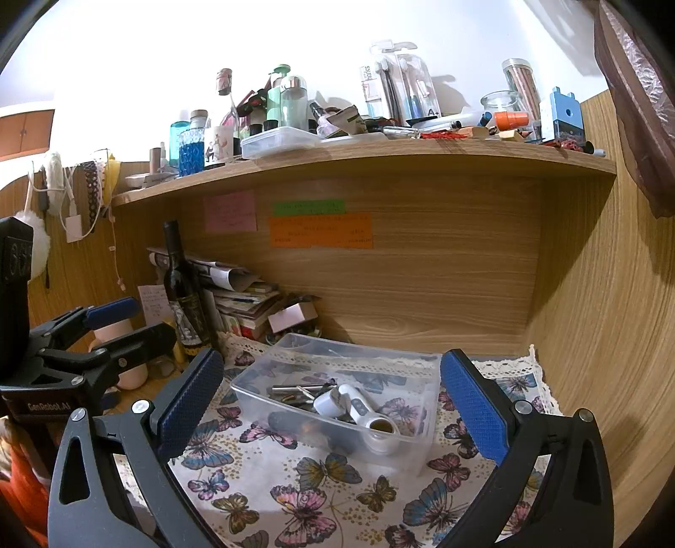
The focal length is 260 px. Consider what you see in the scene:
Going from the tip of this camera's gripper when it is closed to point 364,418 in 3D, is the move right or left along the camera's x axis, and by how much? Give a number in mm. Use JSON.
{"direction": "right", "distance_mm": 42}

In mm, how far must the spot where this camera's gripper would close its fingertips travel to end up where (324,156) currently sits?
179

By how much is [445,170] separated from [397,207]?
119mm

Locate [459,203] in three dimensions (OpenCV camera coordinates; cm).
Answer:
(21.4, -12.7, 38.5)

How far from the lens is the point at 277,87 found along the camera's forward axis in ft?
1.105

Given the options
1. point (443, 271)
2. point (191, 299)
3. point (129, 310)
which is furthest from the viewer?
point (443, 271)

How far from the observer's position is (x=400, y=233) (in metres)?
0.434

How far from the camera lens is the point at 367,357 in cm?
42.9

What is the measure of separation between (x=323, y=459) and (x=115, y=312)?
10.83 inches

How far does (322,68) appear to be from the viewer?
0.385 meters

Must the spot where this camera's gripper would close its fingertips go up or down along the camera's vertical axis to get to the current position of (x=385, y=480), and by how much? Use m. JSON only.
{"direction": "down", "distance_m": 0.191}

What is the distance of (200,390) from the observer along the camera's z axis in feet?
0.279

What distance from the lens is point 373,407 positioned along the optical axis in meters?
0.349

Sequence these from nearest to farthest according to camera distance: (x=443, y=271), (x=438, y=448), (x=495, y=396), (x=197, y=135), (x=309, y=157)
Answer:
(x=495, y=396)
(x=309, y=157)
(x=438, y=448)
(x=197, y=135)
(x=443, y=271)

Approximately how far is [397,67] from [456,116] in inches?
7.84

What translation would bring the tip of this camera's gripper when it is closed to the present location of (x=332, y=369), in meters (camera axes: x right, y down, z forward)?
(0.001, 0.122, 0.314)

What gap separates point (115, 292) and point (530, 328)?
2.627 feet

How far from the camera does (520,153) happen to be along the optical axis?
16.5 cm

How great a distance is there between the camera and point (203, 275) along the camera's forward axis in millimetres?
436

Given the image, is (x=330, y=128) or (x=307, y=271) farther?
(x=307, y=271)

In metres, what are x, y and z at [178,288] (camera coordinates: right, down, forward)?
(-0.257, 0.014, 0.387)

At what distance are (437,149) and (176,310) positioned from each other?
0.442 m

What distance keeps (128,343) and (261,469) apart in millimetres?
242

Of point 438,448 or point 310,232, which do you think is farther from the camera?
point 310,232

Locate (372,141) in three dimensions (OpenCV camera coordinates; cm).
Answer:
(3.7, -12.4, 20.8)

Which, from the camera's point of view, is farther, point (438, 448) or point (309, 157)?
point (438, 448)

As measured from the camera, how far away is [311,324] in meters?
0.511
